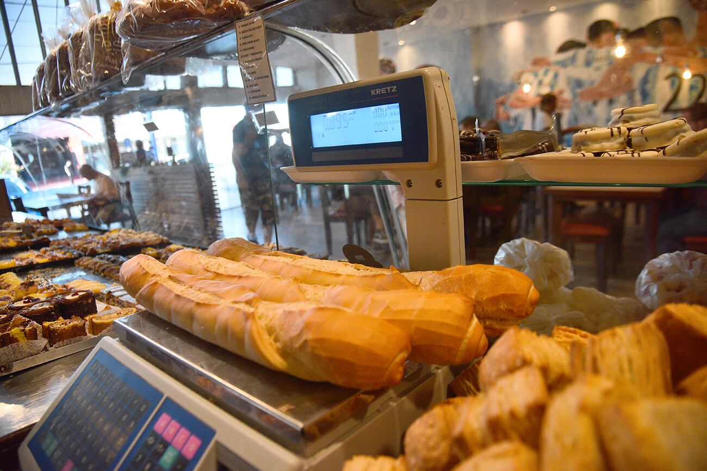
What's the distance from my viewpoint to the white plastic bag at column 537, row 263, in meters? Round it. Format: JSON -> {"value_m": 0.91}
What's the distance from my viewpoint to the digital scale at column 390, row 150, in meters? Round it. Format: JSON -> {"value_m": 0.80}
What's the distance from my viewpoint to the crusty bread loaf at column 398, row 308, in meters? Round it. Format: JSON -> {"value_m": 0.63}
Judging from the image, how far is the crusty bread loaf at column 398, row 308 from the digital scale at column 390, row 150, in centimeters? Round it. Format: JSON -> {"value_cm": 26}
